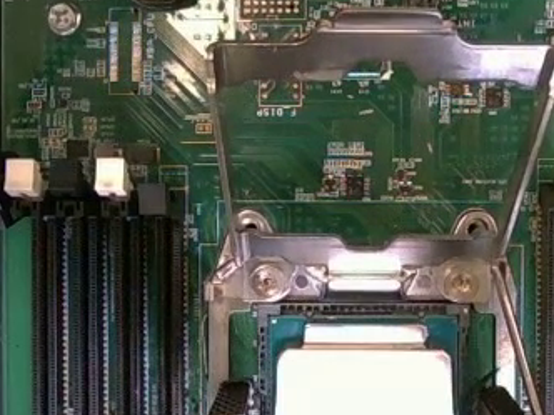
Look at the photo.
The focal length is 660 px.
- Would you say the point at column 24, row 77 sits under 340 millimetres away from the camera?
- Yes.
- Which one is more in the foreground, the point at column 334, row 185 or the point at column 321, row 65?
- The point at column 321, row 65.
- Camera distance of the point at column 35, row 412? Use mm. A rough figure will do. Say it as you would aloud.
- One hundred sixty-four millimetres.
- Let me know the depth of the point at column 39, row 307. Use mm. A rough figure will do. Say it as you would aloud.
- One hundred sixty-four millimetres.
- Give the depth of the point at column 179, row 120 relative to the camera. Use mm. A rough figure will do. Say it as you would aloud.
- One hundred sixty-four millimetres.
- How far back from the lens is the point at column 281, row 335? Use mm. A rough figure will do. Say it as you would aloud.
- One hundred fifty-eight millimetres.
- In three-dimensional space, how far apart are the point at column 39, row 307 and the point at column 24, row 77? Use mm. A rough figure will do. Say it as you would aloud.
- Fifty-seven millimetres.
